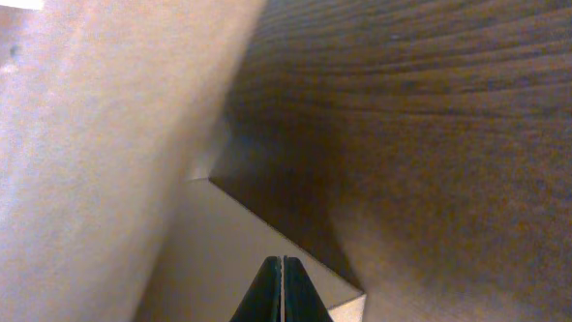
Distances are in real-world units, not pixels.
The vector from the point at (447, 32) to the point at (406, 8) has a length of 19 mm.
The range from the camera to the point at (447, 32) is 97 mm.
The distance separating the point at (506, 91) and the point at (453, 196) is roughly 34 mm.
In the real scene, the point at (416, 227) and the point at (421, 144) are separated by 29 mm, point to point.
The estimated depth of the point at (416, 227) from the camera is 111 mm.
